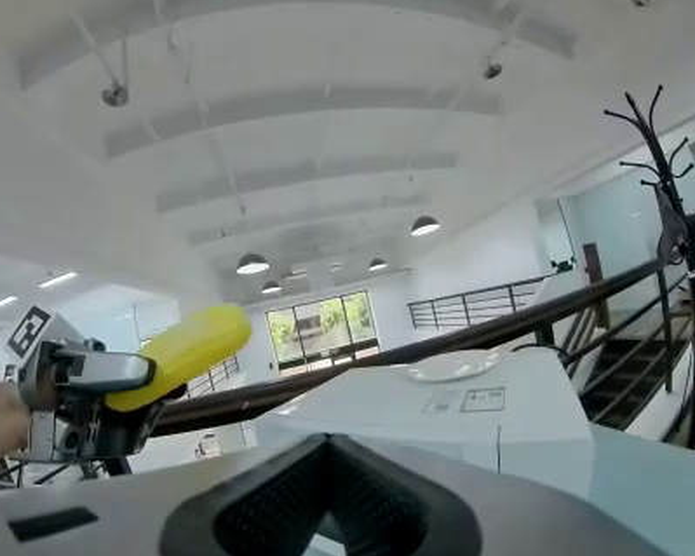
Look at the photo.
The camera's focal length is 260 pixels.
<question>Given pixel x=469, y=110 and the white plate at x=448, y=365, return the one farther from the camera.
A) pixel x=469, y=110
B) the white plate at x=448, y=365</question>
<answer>A) pixel x=469, y=110</answer>
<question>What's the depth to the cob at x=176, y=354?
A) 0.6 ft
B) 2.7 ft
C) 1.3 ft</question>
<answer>A) 0.6 ft</answer>
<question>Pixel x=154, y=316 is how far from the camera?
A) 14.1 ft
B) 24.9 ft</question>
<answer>A) 14.1 ft</answer>
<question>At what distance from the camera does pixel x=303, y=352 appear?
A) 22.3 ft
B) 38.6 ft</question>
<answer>A) 22.3 ft</answer>
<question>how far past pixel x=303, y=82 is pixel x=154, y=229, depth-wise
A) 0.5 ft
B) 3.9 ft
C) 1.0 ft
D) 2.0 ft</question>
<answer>B) 3.9 ft</answer>
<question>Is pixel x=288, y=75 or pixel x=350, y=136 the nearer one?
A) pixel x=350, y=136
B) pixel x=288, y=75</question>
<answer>B) pixel x=288, y=75</answer>
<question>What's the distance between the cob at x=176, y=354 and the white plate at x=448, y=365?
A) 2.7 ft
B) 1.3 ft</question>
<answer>B) 1.3 ft</answer>
